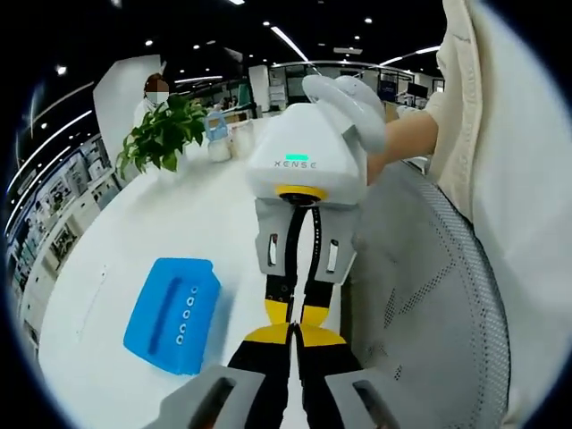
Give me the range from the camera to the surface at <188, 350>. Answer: Around 160 millimeters
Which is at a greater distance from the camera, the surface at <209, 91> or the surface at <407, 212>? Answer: The surface at <209, 91>
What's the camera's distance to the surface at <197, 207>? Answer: Around 445 millimeters
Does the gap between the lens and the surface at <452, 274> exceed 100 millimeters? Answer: Yes
